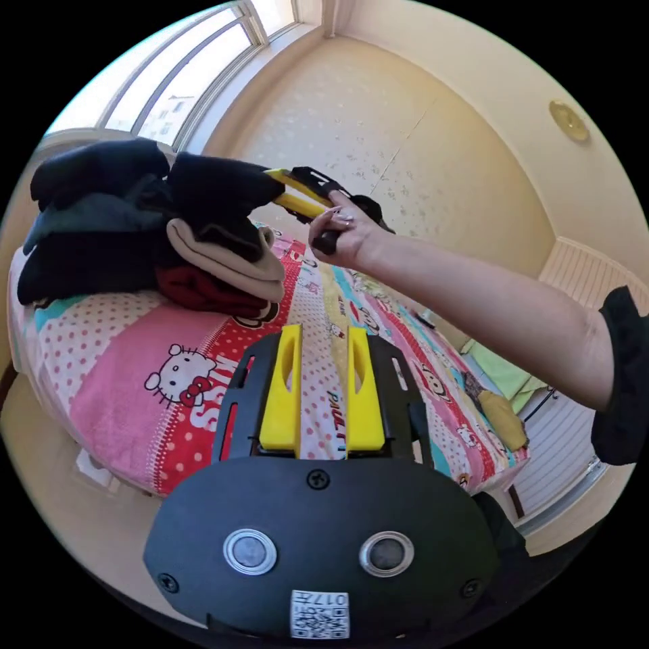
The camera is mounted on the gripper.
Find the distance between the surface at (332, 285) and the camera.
1.010 metres.

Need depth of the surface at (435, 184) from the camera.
1.445 metres.

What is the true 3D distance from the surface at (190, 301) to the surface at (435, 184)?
2.305 metres.

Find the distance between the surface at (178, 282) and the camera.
0.268 metres.

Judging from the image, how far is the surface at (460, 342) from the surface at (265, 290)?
2.871 metres.

